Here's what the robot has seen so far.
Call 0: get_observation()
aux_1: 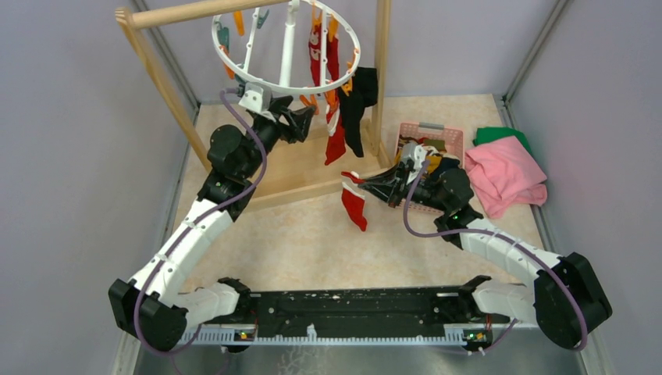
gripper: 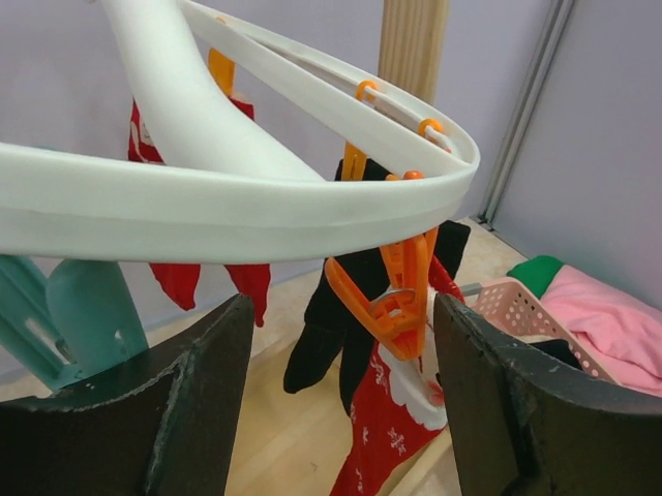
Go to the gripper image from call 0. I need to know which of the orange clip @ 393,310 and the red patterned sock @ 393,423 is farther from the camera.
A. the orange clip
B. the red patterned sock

B.

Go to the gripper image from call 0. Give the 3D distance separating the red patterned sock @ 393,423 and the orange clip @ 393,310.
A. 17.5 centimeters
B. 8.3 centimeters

B.

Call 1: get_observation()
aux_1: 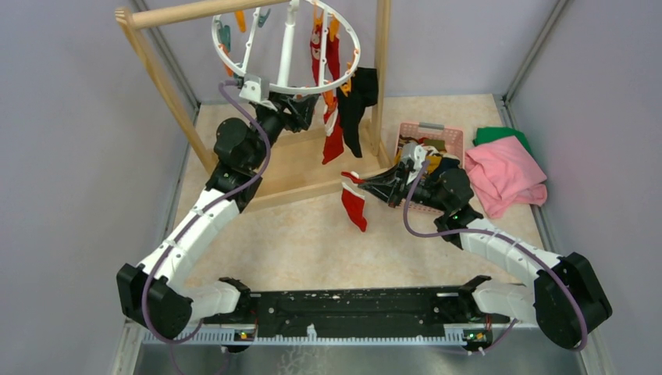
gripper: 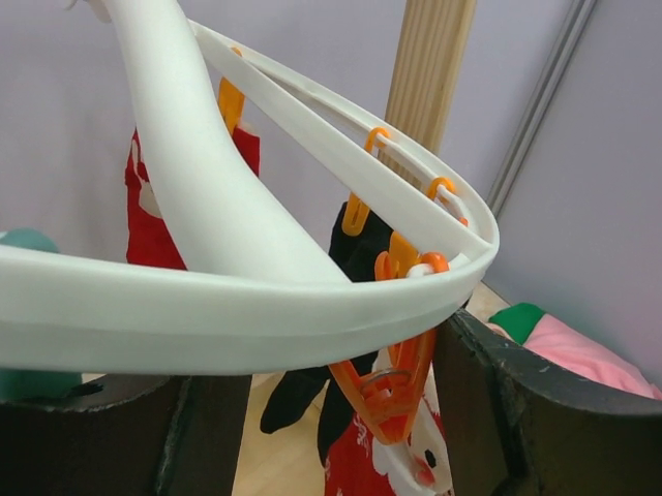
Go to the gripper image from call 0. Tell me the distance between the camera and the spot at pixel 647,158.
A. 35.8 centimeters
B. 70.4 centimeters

B.

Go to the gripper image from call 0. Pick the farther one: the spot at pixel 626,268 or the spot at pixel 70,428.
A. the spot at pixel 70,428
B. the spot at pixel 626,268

B.

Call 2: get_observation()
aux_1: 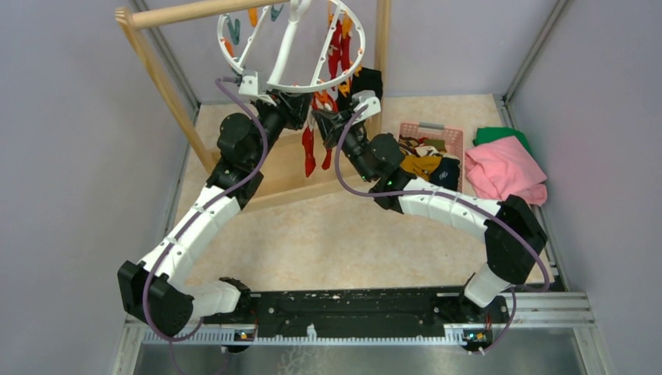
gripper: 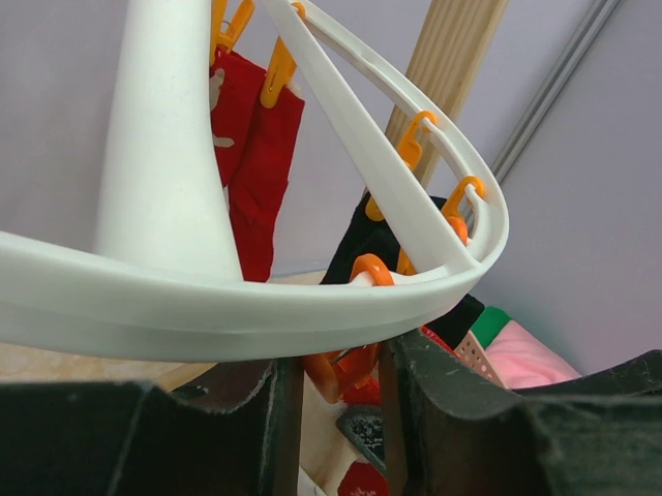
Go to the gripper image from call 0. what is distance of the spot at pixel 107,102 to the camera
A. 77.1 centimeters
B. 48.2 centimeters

B.

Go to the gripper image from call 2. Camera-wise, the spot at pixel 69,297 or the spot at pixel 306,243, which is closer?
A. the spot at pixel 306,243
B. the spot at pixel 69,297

B.

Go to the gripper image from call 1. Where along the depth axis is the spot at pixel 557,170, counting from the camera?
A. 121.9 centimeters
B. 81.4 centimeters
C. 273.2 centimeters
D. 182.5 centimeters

B.

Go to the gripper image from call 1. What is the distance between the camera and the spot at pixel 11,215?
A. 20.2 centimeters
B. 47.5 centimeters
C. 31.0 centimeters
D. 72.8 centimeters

B.

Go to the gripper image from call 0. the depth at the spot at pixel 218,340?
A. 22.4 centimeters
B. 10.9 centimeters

B.

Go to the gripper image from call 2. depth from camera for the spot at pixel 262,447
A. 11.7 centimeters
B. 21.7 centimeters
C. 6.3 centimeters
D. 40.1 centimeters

C.

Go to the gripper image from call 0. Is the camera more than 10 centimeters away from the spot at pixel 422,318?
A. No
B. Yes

B.

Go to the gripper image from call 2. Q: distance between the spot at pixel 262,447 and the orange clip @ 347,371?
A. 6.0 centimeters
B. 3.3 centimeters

A.

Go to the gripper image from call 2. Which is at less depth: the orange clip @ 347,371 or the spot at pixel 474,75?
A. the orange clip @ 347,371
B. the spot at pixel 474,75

A.

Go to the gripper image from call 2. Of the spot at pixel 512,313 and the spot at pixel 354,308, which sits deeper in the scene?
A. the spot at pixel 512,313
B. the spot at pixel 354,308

A.

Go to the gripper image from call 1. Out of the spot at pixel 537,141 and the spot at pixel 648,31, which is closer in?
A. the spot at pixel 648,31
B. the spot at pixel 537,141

A.

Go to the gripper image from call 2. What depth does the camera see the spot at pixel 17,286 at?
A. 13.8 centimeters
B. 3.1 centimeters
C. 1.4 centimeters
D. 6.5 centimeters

D.

